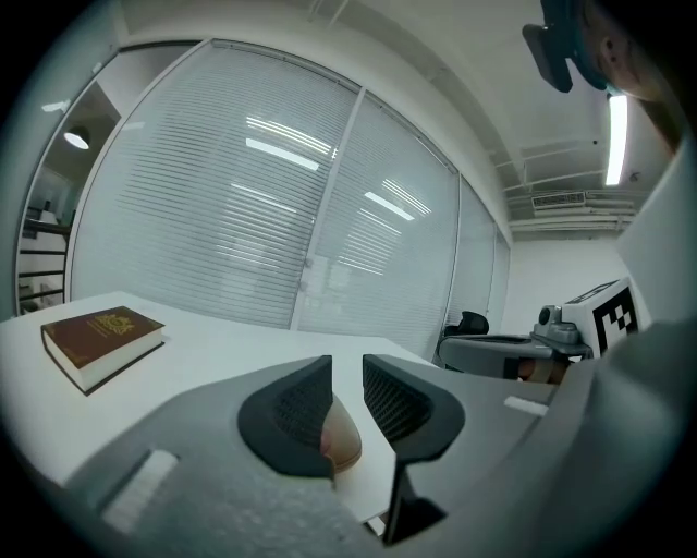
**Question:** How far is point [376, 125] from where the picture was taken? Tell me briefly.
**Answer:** Measured from the camera, point [376, 125] is 821 mm away.

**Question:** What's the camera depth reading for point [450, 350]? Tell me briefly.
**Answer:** Seen from the camera, point [450, 350] lies at a depth of 133 mm.

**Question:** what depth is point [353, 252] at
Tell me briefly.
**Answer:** From the viewpoint of this photo, point [353, 252] is 779 mm away.

